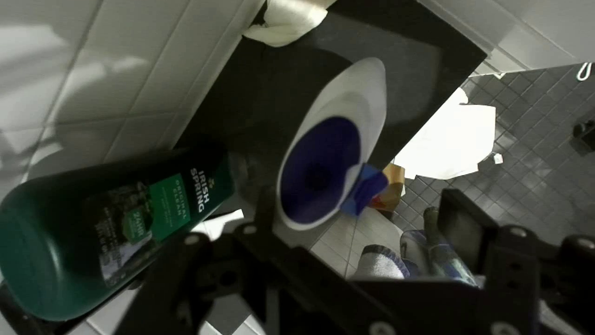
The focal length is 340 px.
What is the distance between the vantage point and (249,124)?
388 mm

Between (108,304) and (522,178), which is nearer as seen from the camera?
(108,304)

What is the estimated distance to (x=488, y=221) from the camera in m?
0.128

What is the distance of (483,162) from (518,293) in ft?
4.257

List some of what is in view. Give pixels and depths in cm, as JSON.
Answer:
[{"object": "green bottle", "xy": [111, 232], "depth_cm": 22.2}, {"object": "dark shelf", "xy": [414, 78], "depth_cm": 33.0}]

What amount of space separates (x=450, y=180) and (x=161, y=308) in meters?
1.329

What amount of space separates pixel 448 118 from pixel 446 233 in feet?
3.715

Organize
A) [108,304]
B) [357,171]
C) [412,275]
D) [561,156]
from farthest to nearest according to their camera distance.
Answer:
[561,156] > [412,275] > [108,304] > [357,171]

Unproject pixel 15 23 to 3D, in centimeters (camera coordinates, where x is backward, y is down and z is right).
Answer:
(-17.0, -7.2, -14.1)

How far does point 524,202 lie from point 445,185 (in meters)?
0.272

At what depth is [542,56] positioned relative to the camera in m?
0.235

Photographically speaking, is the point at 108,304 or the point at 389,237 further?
the point at 389,237

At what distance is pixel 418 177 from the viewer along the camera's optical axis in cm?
129.6

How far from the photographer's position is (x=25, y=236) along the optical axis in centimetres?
18.8

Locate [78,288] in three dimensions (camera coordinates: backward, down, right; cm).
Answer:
(-20.2, 7.2, -13.0)

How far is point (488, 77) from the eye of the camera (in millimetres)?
1155

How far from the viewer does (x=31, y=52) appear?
0.187m

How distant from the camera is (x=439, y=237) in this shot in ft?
2.359
